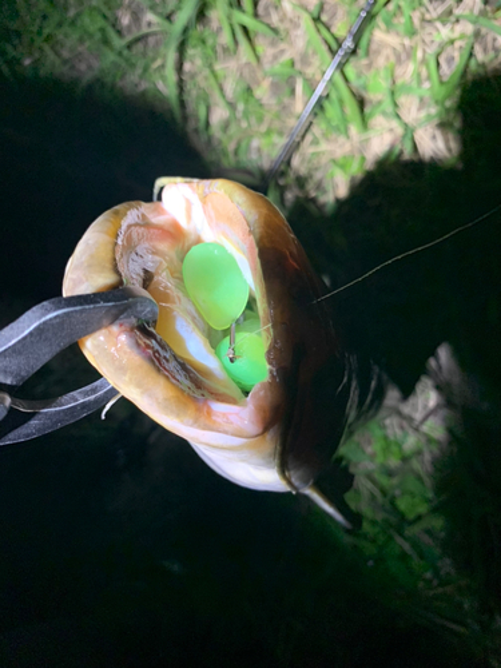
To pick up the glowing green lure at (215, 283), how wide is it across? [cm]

2.1

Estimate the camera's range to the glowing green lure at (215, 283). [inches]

6.1

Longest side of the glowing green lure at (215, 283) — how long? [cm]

3.2

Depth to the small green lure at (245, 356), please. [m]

0.147

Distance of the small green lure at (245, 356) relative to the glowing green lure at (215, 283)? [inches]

1.2

